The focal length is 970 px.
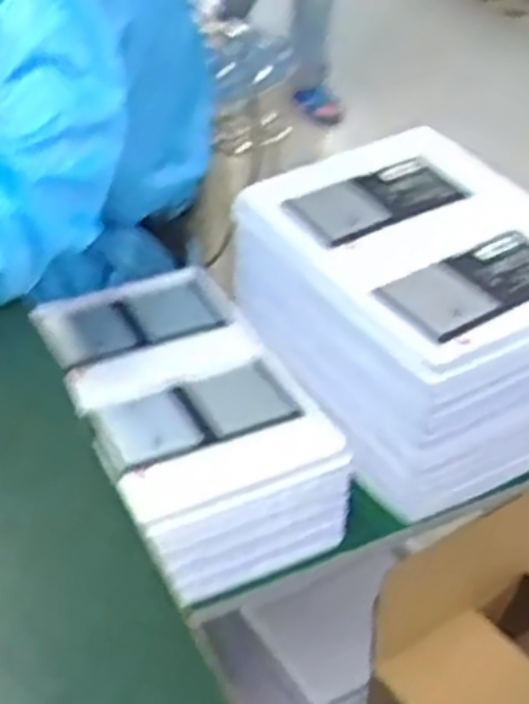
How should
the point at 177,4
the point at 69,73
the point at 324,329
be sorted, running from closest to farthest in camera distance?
1. the point at 69,73
2. the point at 324,329
3. the point at 177,4

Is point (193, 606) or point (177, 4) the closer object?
point (193, 606)

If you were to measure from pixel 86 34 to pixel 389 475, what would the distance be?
0.465 meters

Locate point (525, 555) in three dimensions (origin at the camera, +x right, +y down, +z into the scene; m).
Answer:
(0.301, 0.235, 1.116)

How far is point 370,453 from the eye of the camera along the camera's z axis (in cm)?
90.7

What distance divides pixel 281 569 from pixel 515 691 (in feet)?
0.937

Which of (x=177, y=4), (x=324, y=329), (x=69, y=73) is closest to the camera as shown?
(x=69, y=73)

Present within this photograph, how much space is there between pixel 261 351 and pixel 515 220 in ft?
0.898

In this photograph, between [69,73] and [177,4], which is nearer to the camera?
[69,73]

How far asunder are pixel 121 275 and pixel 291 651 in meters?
0.454

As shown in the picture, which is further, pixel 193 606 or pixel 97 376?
pixel 97 376

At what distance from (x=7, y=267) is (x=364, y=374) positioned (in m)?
0.324

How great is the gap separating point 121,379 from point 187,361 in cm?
6.8

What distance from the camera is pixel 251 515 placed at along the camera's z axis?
83.5 centimetres

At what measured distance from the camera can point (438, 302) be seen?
2.898 ft

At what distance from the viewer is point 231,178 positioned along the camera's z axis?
168.6cm

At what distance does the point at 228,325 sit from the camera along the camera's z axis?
0.984m

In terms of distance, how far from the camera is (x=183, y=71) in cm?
106.7

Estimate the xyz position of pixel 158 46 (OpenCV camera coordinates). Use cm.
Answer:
(-10.5, -30.2, 98.2)

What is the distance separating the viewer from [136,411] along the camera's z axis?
33.65 inches

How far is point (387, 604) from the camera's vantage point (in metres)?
1.091

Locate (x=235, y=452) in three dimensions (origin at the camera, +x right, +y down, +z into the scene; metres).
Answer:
(-0.025, 0.087, 0.827)

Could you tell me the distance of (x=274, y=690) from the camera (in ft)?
3.920
